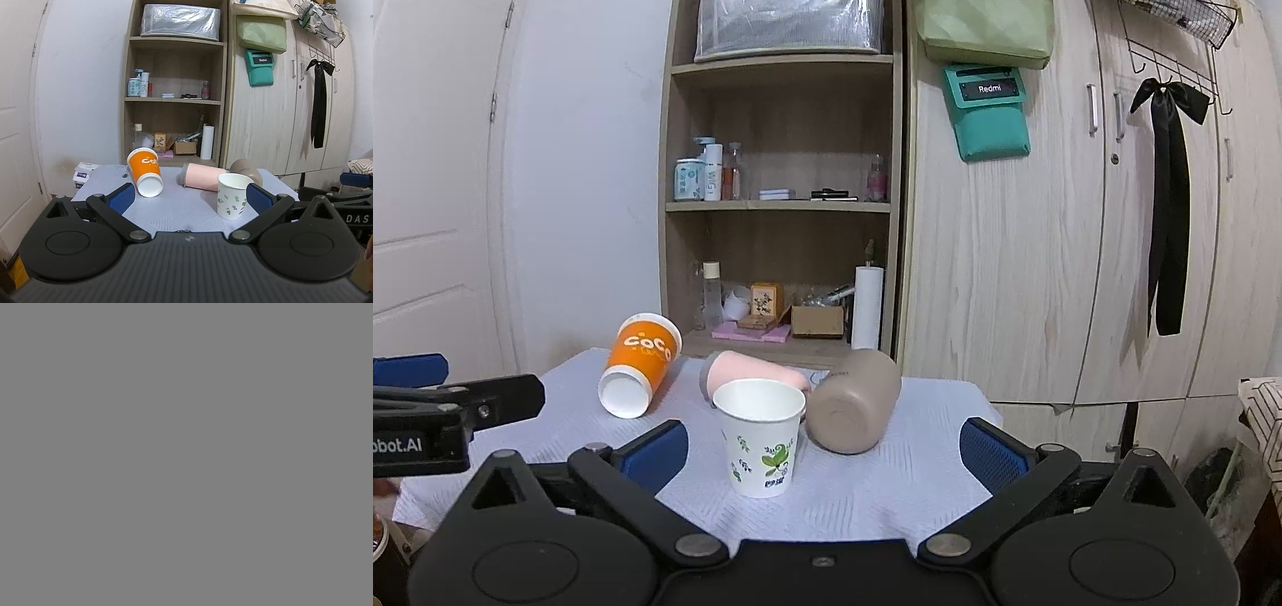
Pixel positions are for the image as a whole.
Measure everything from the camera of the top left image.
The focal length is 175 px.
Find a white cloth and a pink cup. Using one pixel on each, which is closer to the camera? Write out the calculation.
White cloth: at (177, 205), depth ≈ 35.9 cm
Pink cup: at (203, 180), depth ≈ 41.8 cm
Depths: 35.9 < 41.8
Closer to the camera: white cloth
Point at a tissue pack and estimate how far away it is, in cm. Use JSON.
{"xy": [83, 173], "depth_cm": 86.2}
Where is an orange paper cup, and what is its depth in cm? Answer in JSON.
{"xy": [145, 172], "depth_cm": 37.5}
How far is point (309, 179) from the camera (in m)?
0.929
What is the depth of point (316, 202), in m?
0.070
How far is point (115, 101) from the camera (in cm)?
104.6
